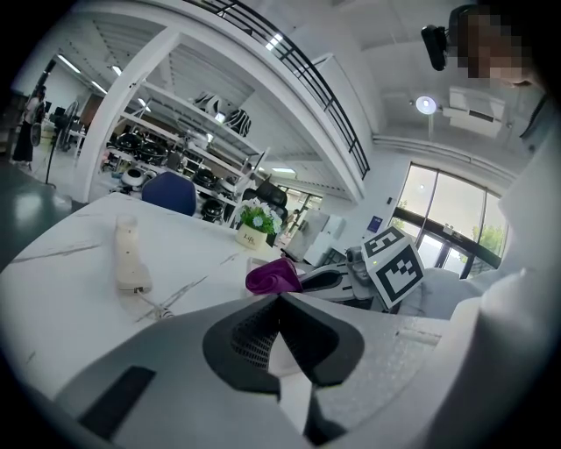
Between pixel (356,199) and pixel (179,186), the one lying at greater depth is pixel (356,199).
Between pixel (263,155) and pixel (258,250), the one lying at greater depth is pixel (263,155).
Between pixel (394,194) and pixel (243,122), the one lying at greater depth is pixel (394,194).
From the viewpoint of this photo, pixel (301,236) is 4.30 metres away.
In the real scene, pixel (258,250) and pixel (263,155) are separated by 1.68 metres, point to point.
